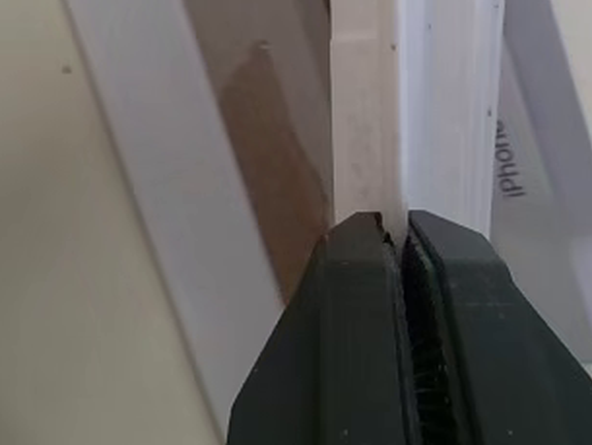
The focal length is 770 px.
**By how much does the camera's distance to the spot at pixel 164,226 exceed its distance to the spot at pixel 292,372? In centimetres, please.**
About 9.8 cm.

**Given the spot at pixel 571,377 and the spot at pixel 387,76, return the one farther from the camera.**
It's the spot at pixel 387,76.

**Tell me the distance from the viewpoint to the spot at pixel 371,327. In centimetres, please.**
About 7.0 cm from the camera.

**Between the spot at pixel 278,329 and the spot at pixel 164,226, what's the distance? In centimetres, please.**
The distance is about 9.7 cm.

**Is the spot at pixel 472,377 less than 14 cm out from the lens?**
Yep.

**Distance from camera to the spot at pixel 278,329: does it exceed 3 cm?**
Yep.

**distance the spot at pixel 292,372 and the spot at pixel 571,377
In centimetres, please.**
Around 2.5 cm, point to point.

